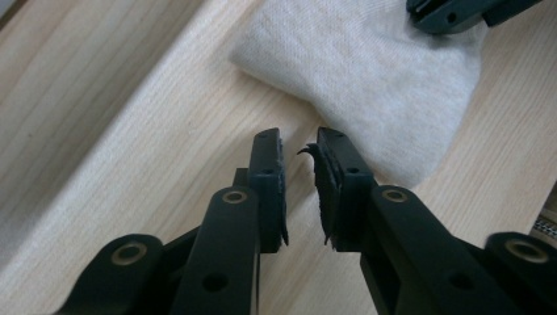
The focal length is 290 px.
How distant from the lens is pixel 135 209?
10.0 centimetres

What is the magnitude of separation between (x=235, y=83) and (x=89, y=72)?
0.164ft

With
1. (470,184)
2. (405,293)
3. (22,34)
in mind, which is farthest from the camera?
(470,184)

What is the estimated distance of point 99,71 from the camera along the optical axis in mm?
98

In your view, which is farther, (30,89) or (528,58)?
(528,58)

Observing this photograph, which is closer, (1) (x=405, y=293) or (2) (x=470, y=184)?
(1) (x=405, y=293)

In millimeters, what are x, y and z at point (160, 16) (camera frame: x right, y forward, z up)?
(-43, 103, 51)

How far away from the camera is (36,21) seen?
0.09 meters

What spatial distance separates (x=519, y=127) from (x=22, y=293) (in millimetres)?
211

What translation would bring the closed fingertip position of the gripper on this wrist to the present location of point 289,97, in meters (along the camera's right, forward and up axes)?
(-0.006, 0.000, 0.025)

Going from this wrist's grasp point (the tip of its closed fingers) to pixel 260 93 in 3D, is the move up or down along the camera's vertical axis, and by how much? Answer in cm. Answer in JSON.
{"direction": "up", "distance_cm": 2.6}

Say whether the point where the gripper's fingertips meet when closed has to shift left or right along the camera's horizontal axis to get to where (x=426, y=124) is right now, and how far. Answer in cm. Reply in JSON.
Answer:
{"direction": "right", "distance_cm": 4.5}

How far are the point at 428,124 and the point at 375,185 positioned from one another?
4.8cm

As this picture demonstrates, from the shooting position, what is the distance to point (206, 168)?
0.10 metres

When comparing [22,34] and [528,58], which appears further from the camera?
[528,58]

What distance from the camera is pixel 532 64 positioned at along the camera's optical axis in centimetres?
13.6

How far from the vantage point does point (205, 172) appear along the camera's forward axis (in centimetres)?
10.5

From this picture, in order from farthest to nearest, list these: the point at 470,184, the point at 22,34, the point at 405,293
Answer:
the point at 470,184 → the point at 22,34 → the point at 405,293

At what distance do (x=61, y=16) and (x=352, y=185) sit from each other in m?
0.11

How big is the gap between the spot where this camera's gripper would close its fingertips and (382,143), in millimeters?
30

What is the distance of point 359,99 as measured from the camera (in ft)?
0.32

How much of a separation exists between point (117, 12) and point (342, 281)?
132mm

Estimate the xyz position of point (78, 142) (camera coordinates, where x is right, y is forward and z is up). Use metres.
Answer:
(-0.069, 0.097, 0.005)

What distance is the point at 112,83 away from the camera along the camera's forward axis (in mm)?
99

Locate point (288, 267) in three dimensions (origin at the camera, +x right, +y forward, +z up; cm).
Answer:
(0.4, 11.1, -4.3)

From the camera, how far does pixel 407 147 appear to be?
4.22 inches

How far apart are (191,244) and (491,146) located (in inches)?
5.41
